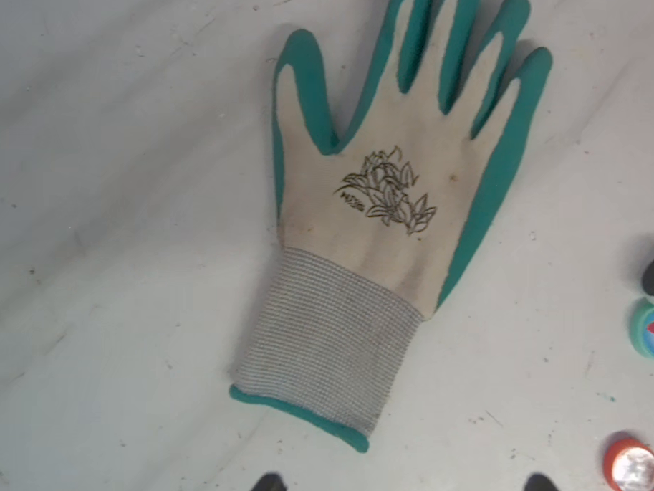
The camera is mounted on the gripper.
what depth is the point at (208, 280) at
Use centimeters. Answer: 24.8 centimeters.
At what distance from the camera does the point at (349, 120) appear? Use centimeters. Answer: 24.4 centimeters.
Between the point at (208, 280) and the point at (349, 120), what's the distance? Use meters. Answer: 0.101 meters.
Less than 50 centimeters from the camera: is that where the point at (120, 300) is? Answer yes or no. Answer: Yes.
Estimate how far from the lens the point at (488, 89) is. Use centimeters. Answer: 21.9 centimeters.
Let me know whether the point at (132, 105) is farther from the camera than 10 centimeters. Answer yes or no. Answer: Yes.
